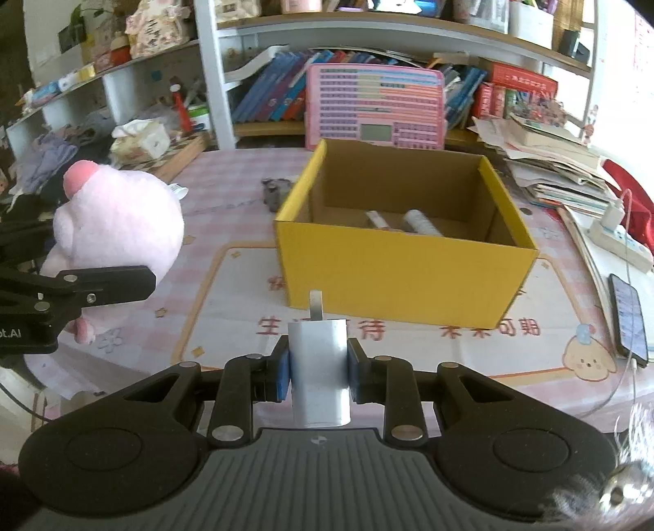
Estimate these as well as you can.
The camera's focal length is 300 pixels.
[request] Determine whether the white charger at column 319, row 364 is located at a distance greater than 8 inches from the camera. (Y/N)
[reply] N
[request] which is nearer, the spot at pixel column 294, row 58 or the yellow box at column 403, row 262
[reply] the yellow box at column 403, row 262
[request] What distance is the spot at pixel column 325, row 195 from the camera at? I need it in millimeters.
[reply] 472 millimeters
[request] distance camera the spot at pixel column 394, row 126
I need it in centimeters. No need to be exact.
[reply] 63 centimeters
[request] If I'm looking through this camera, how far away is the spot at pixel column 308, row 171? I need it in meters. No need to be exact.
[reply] 0.34 meters
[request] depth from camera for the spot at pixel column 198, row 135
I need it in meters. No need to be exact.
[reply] 0.71 meters
